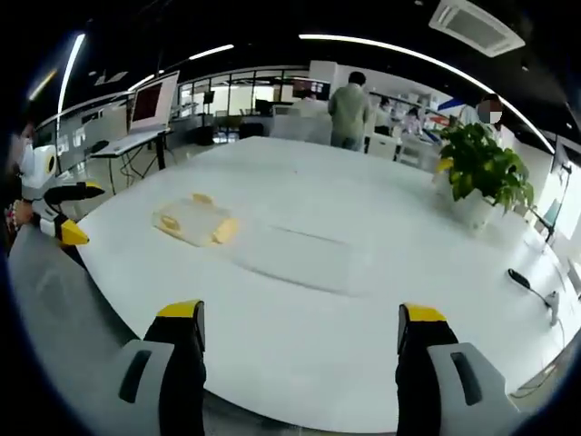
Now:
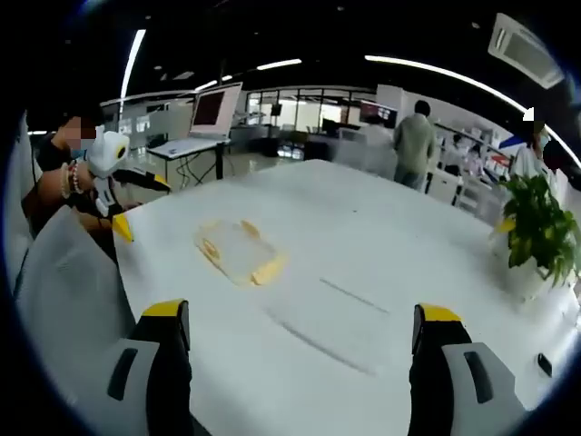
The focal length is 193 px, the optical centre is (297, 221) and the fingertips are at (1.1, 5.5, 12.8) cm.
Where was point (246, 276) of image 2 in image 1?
[207, 238]
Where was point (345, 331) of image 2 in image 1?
[312, 264]
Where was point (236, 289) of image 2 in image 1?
[200, 250]
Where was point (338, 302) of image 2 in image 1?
[298, 243]
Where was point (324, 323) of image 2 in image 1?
[291, 262]
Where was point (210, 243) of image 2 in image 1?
[169, 218]
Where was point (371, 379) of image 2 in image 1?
[349, 298]
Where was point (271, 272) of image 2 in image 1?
[230, 230]
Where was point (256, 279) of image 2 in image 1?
[217, 239]
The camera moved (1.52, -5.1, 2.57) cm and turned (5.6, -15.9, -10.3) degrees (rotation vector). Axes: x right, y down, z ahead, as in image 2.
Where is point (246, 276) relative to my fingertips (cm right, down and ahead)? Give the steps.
Same point in image 1: (207, 238)
Lens distortion: too large to triangulate
Estimated depth ≈ 30.2 cm
Right of the camera ≈ -8.4 cm
Down from the camera ≈ 9.2 cm
Offset = (right, down, depth) - fingertips = (-8.4, 9.2, 30.2) - (1.1, 5.5, 12.8) = (-9.5, 3.7, 17.4) cm
Between the fingers? no
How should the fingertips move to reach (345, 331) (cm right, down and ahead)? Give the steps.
Same point in image 1: (312, 264)
Lens distortion: too large to triangulate
Estimated depth ≈ 23.1 cm
Right of the camera ≈ 6.7 cm
Down from the camera ≈ 15.3 cm
Offset = (right, down, depth) - fingertips = (6.7, 15.3, 23.1) - (1.1, 5.5, 12.8) = (5.6, 9.8, 10.3) cm
Between the fingers? no
